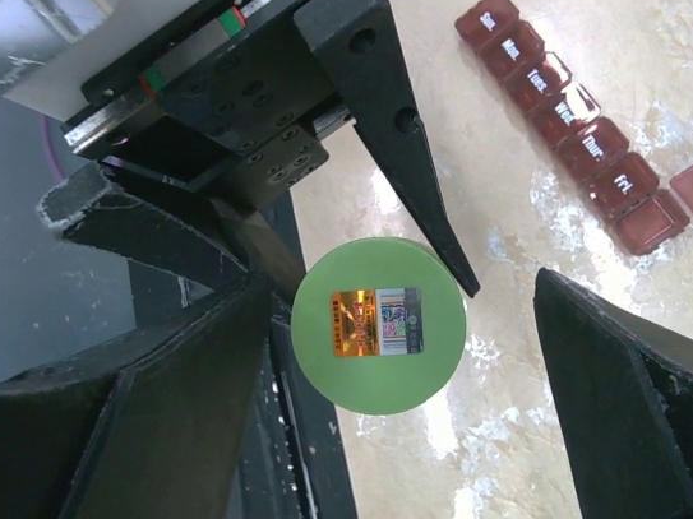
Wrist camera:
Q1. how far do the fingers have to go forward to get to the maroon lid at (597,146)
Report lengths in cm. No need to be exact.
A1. Approximately 15cm.

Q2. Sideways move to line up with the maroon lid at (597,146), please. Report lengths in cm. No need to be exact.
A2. Right by 12cm.

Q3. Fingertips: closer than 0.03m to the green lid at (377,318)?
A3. Yes.

